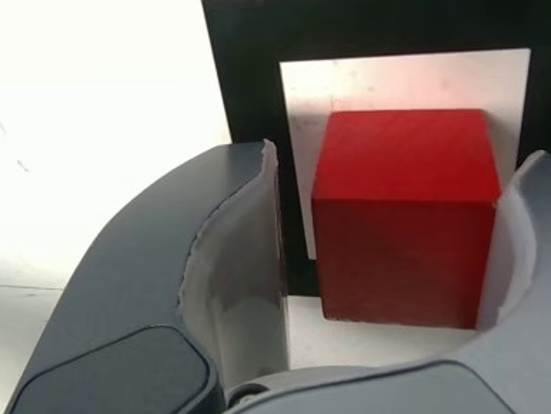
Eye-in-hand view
Query: What distance separates the red cube at pixel (404, 214) from the spot at pixel (299, 132)?
Result: 2 inches
Query: Say which is more distant from the camera: the red cube at pixel (404, 214) or the spot at pixel (447, 84).
Result: the spot at pixel (447, 84)
Query: Tell me the distance between the spot at pixel (82, 86) and the spot at pixel (481, 109).
Result: 4 inches
